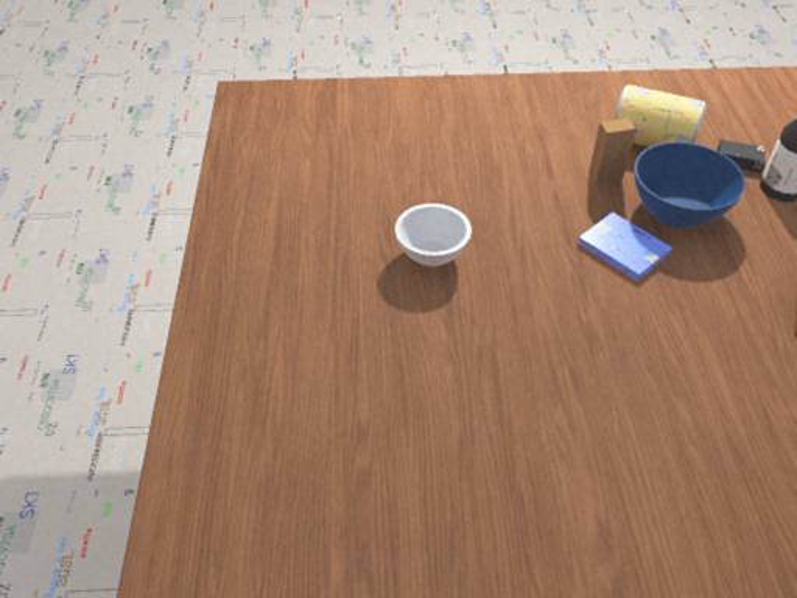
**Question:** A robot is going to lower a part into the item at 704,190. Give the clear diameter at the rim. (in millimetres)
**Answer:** Approx. 128 millimeters

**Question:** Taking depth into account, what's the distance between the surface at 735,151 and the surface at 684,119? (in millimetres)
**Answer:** Approx. 91 millimeters

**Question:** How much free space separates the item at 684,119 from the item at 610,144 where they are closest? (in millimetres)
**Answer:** Approx. 44 millimeters

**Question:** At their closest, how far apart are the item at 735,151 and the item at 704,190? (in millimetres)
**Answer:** Approx. 61 millimeters

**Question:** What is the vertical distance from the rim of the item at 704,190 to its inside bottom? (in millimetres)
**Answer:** Approx. 52 millimeters

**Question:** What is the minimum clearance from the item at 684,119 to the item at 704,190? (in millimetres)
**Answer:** Approx. 30 millimeters

